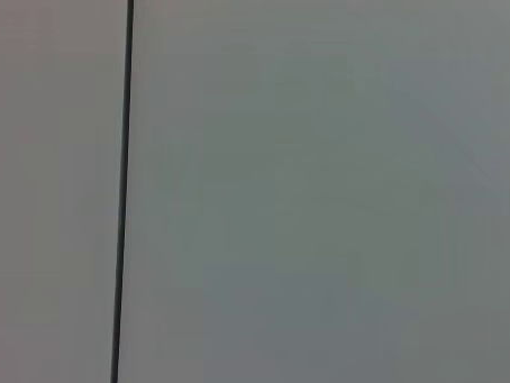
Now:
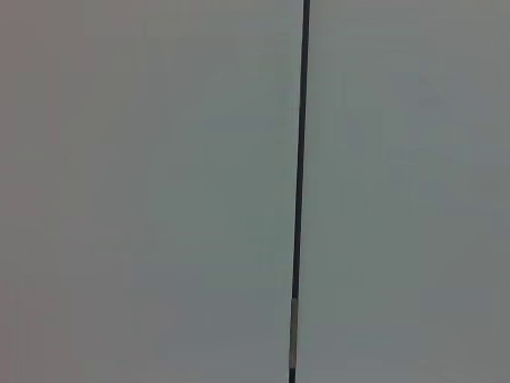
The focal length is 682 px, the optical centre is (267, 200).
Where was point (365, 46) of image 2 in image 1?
[187, 163]
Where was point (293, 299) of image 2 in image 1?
out of view
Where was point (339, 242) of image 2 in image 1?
[161, 375]
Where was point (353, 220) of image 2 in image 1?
[176, 350]
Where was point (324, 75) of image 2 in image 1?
[143, 193]
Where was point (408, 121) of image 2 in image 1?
[233, 242]
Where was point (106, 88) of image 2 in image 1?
out of view
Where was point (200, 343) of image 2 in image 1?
out of view
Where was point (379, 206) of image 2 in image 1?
[204, 333]
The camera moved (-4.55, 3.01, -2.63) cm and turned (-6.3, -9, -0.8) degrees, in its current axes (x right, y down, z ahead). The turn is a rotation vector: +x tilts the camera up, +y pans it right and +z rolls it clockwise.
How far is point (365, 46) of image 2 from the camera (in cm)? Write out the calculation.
Match in image 1: (187, 163)
Lens distortion: small
With the camera's turn undone = (187, 163) rotated by (6.3, 9, 0.8) degrees = (295, 87)
Disparity in x = 295 − 365 = -70 px
Pixels from centre = 295 − 267 = 28 px
Depth = (focal length × move right − pixels from centre × move ahead) ÷ disparity = (682 × (-4.55) − 28 × (-2.63)) ÷ (-70) = (-3103.1 − (-73.64)) ÷ (-70) = -3029.46 ÷ (-70) = 43.3 cm
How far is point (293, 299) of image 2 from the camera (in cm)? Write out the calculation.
Match in image 1: out of view, so can't triangulate
Estimated depth ≈ 44.8 cm
